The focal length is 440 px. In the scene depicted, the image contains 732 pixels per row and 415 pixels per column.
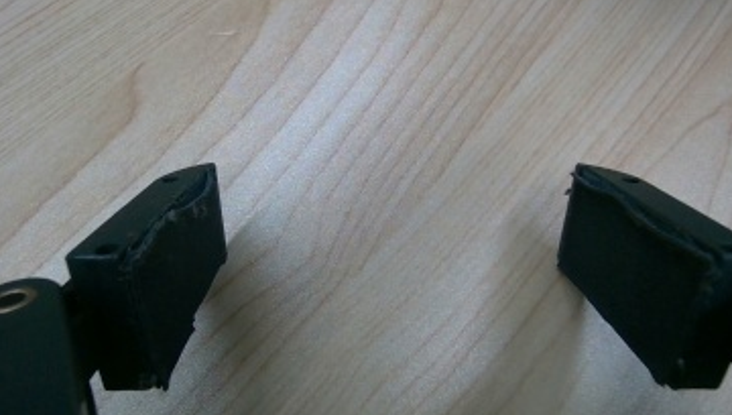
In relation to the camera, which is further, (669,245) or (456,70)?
(456,70)

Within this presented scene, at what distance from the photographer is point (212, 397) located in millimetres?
89

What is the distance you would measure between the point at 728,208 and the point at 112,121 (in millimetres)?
157

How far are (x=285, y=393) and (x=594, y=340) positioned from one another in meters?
0.066

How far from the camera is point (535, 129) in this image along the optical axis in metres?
0.116

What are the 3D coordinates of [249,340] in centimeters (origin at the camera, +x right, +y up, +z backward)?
(-2.5, -2.8, -9.4)

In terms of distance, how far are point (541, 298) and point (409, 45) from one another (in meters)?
0.077

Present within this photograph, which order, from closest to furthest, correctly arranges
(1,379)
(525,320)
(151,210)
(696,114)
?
(1,379) < (151,210) < (525,320) < (696,114)

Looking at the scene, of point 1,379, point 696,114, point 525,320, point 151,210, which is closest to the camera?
point 1,379

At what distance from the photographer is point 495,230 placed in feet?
0.342

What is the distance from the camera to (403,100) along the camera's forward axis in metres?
0.119

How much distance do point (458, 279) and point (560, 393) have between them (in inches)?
1.19

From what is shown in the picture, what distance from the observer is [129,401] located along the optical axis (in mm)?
89

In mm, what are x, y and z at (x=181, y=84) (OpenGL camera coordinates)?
(-51, 34, -121)

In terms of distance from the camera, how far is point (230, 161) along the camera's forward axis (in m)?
0.111

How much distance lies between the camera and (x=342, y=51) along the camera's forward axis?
0.413ft

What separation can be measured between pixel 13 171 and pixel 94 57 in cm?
3.9

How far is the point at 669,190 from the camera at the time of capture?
4.29 inches

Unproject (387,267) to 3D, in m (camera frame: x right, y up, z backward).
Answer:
(0.005, -0.014, -0.101)

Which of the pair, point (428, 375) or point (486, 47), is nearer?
point (428, 375)

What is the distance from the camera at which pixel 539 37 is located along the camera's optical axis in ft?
0.423

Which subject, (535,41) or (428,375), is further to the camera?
(535,41)

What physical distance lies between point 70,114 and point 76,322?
0.262ft
